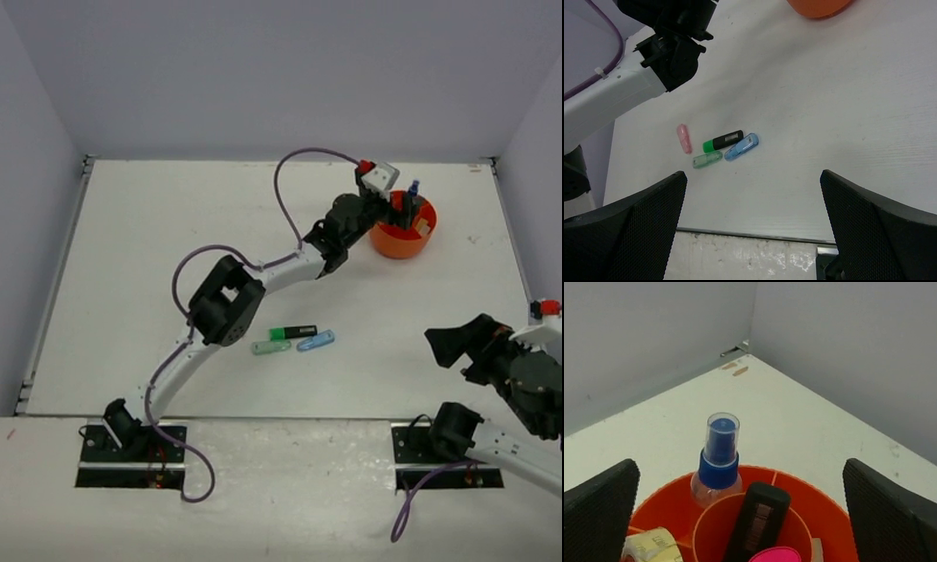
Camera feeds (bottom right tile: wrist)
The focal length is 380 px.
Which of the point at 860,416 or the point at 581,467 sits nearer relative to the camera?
the point at 581,467

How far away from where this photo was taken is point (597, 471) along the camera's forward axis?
35.8 cm

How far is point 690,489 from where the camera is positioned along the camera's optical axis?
238 millimetres

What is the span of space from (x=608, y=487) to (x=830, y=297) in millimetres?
423

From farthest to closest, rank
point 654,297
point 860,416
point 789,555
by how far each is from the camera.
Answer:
point 860,416 > point 654,297 > point 789,555

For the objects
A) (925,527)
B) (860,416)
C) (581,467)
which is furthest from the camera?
(860,416)

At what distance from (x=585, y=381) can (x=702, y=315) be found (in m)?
0.17

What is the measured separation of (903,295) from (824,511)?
0.29 metres

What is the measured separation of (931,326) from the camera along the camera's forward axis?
15.97 inches

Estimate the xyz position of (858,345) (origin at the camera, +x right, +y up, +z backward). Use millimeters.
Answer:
(138, 97, -475)

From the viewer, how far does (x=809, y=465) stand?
0.40 m

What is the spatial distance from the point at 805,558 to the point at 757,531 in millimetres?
29

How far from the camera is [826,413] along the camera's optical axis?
1.534ft

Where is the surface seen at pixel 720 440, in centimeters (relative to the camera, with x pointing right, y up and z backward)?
(-1.5, -0.9, -19.3)

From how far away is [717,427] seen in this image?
0.19 meters

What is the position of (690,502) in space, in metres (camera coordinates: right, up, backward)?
(-0.038, -0.051, -0.237)

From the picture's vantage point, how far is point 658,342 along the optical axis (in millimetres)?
466

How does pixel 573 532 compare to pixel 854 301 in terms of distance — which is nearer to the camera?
pixel 573 532

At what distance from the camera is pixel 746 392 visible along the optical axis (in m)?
0.48

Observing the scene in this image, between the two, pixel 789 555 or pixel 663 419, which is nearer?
pixel 789 555

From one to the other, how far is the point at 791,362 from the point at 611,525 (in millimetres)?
466

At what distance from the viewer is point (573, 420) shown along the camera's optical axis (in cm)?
42.2
